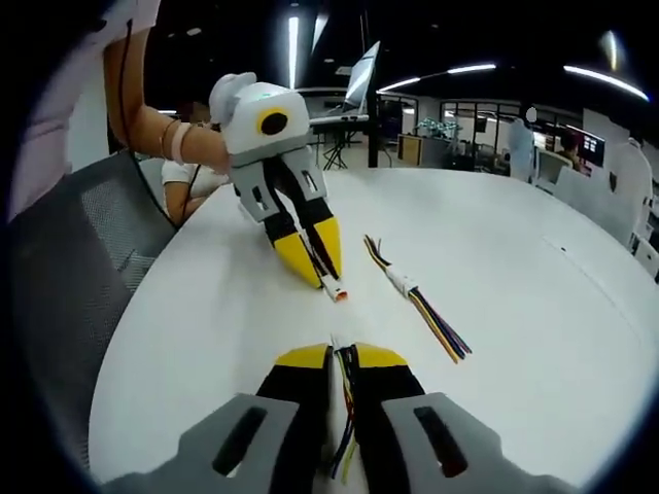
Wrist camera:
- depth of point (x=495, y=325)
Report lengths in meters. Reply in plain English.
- Looking through the camera, point (x=495, y=325) is about 0.130 m away.
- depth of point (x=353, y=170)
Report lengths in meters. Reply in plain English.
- Looking through the camera, point (x=353, y=170) is about 0.580 m away.
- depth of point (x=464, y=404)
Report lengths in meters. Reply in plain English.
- Looking through the camera, point (x=464, y=404) is about 0.084 m away.
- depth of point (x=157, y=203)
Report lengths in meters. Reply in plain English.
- Looking through the camera, point (x=157, y=203) is about 0.246 m away.
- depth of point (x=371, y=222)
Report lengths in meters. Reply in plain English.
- Looking through the camera, point (x=371, y=222) is about 0.288 m away.
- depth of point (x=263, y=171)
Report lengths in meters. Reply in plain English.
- Looking through the camera, point (x=263, y=171) is about 0.183 m away.
